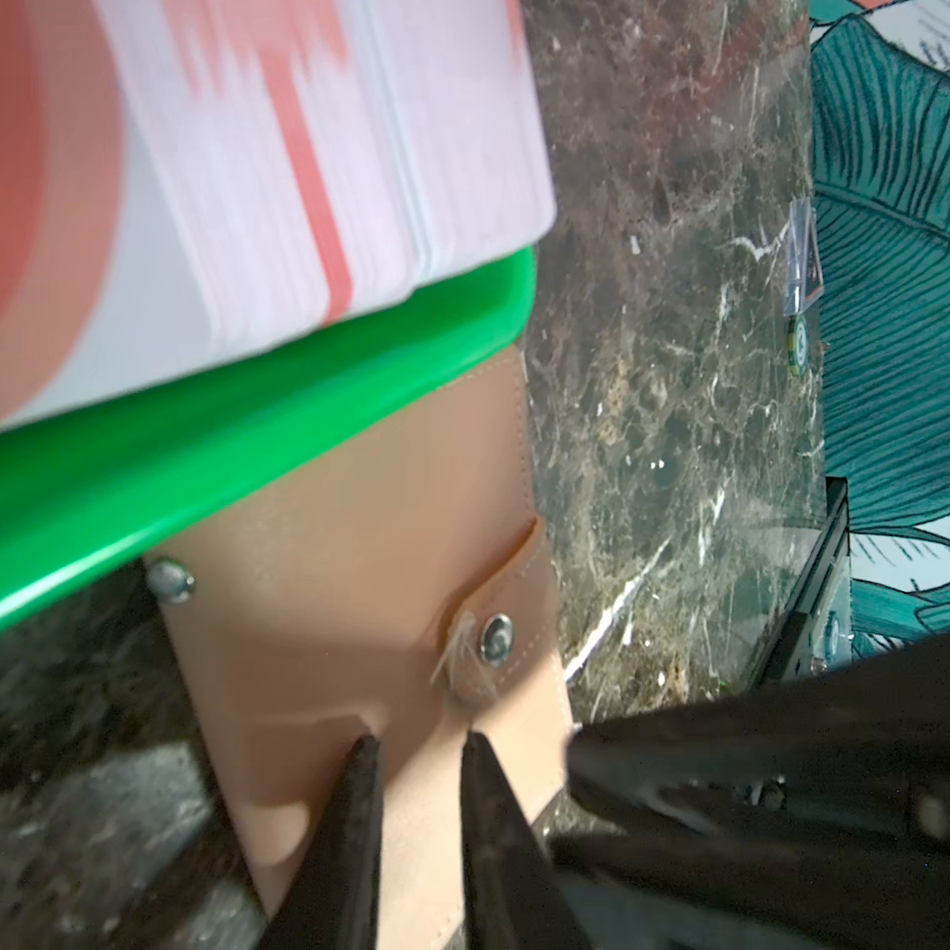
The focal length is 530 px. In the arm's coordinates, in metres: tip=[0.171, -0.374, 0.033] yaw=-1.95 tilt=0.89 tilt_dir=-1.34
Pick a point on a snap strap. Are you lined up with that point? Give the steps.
Snap strap: at (495, 638)
Going straight down, the gripper lands at: (408, 758)
Offset right in the image ~ 0.020 m
Offset up in the image ~ 0.017 m
Image right, in the arm's axes = (cos(yaw), sin(yaw)) = (cos(-1.95), sin(-1.95)) = (-0.370, -0.929)
Image up, in the arm's axes = (-sin(yaw), cos(yaw)) = (0.929, -0.370)
Move = offset right * image right + offset up * image up = 0.020 * (-0.370, -0.929) + 0.017 * (0.929, -0.370) = (0.008, -0.025) m
Target = tip + move = (0.171, -0.374) + (0.008, -0.025) = (0.179, -0.399) m
Distance to move = sqrt(0.008**2 + (-0.025)**2) = 0.026 m
Lined up (within 0.02 m)? 0.026 >= 0.02, so no
